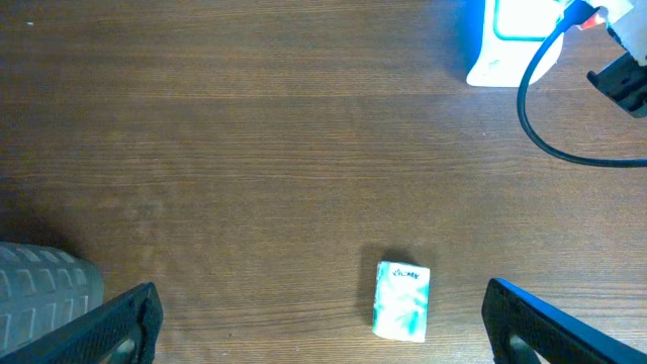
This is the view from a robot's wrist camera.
forward gripper travel left to the green packet:
196 mm
the green packet L/R of the jaws:
right
